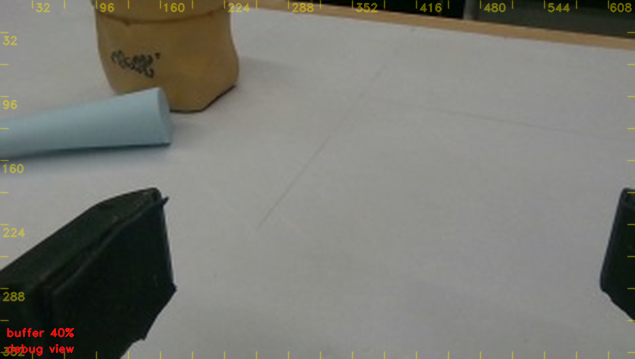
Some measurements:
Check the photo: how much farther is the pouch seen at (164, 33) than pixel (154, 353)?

Approx. 10.5 centimetres.

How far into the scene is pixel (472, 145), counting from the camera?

Approx. 24.3 centimetres.

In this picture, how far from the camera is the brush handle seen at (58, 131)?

Approx. 24.3 centimetres.

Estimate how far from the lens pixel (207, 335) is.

Approx. 15.5 centimetres.

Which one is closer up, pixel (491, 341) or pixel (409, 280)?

Pixel (491, 341).

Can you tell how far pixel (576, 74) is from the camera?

Approx. 30.8 centimetres.

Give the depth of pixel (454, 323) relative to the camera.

Approx. 15.3 centimetres.

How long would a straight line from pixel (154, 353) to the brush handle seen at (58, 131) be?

Approx. 14.9 centimetres.

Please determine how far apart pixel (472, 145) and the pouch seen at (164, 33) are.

Approx. 18.3 centimetres.

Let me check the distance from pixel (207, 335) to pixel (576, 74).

Approx. 30.2 centimetres.

